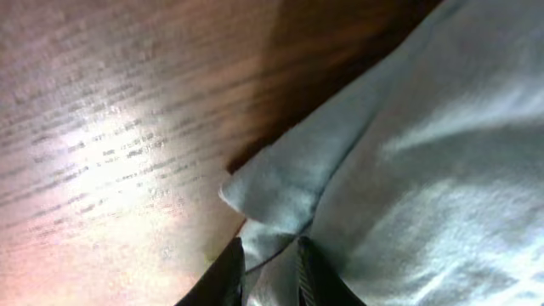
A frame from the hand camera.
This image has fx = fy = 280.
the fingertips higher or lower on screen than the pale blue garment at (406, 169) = lower
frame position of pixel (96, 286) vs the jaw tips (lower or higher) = lower
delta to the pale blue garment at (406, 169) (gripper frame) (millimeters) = 34 to the right; 39 up; 11 back
